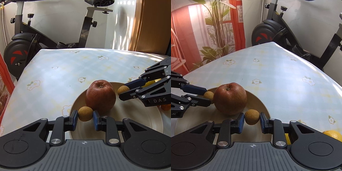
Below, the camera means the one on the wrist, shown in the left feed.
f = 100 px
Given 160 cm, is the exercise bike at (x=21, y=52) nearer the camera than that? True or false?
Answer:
True.
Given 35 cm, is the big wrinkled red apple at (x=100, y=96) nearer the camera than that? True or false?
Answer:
True.
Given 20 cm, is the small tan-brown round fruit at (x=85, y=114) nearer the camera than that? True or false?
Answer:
True.
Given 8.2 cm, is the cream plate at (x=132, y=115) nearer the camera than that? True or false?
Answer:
False.
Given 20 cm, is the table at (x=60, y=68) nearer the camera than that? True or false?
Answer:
False.
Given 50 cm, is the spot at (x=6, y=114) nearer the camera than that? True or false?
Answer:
True.
